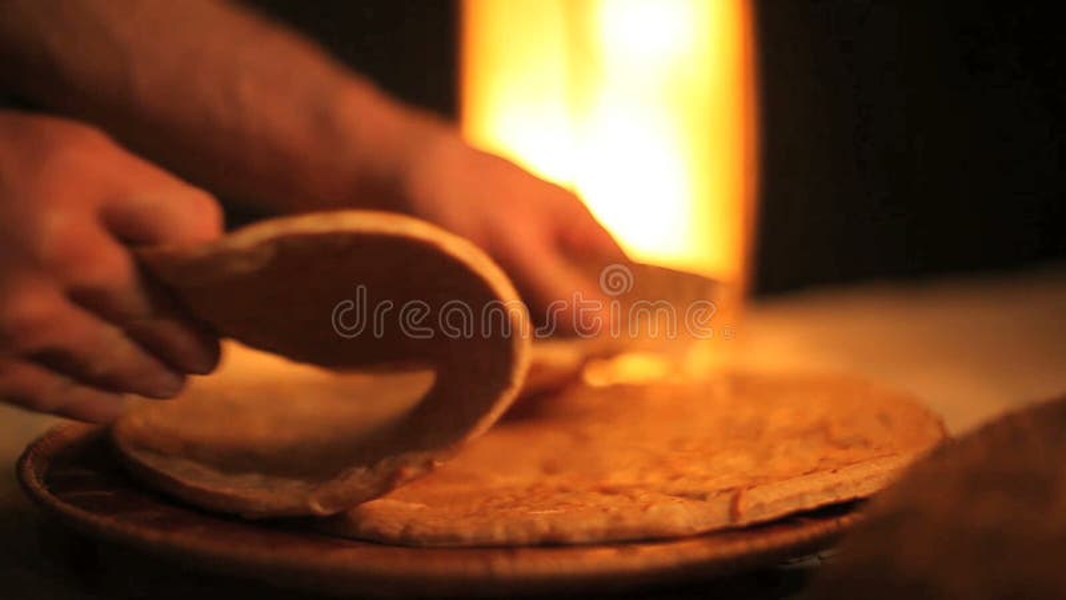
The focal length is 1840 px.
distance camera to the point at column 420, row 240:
510 millimeters
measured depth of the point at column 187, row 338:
554 millimeters
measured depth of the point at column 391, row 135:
637 millimeters
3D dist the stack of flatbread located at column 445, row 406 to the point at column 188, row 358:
80 millimeters
